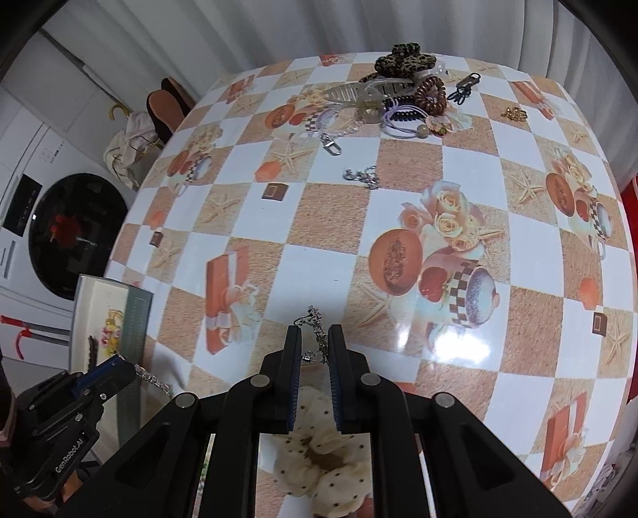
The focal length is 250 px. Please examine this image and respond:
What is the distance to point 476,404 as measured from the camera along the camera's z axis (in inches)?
5.10

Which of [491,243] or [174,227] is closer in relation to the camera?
[491,243]

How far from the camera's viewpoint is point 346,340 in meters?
0.176

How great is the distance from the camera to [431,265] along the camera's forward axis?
172 millimetres

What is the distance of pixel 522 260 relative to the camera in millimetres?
146

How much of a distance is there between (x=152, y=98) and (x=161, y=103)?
40 millimetres

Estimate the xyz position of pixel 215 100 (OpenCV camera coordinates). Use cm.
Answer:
(-19.2, -33.8, 36.9)

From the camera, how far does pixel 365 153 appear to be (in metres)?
0.222

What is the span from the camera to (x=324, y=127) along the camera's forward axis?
0.822 feet

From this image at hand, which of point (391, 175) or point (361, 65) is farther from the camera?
point (361, 65)

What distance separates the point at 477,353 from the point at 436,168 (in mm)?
164

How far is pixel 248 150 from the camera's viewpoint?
278 mm

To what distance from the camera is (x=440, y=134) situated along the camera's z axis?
0.665ft

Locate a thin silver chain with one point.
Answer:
(321, 340)

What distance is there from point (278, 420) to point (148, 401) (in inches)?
10.49

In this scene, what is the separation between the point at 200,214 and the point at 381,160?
0.210m

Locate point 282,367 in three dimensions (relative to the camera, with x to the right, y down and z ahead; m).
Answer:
(-0.011, 0.035, 0.084)

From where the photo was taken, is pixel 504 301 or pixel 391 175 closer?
pixel 504 301
